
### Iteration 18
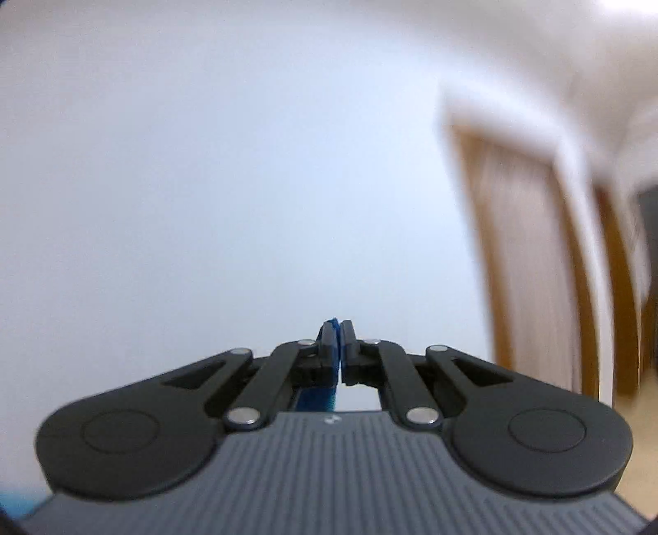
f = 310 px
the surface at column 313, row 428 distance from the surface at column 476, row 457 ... 3 cm

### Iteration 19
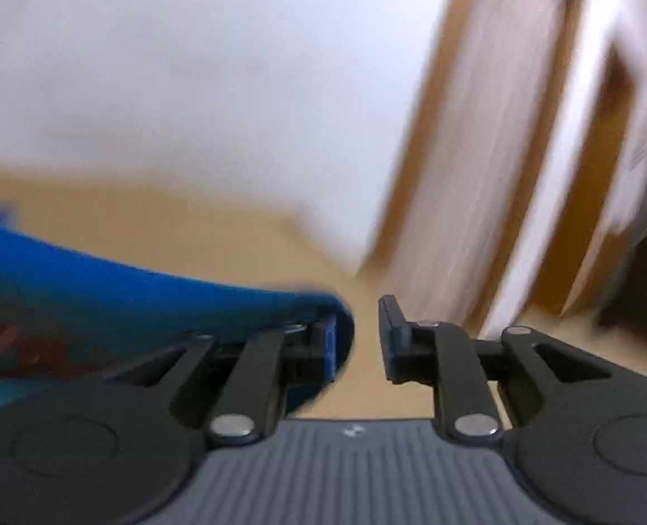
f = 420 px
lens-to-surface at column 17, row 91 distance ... 56 cm

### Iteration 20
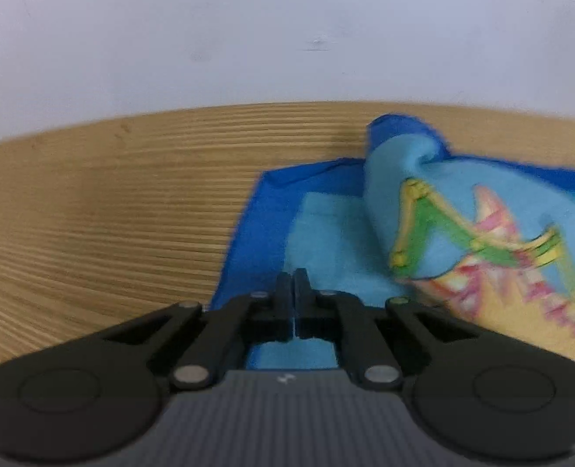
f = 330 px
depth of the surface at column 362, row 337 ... 8 cm
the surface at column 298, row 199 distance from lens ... 22 cm
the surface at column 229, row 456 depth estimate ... 4 cm
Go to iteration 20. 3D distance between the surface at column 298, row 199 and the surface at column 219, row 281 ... 8 cm
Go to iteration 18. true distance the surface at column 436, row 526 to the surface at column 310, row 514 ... 2 cm
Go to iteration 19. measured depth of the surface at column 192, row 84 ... 74 cm
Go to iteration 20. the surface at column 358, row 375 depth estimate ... 6 cm
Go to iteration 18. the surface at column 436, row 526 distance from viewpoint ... 4 cm
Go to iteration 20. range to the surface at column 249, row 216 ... 21 cm
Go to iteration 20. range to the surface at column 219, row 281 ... 18 cm
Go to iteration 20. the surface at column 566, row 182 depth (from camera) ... 19 cm
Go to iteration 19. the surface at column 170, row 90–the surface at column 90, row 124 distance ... 17 cm
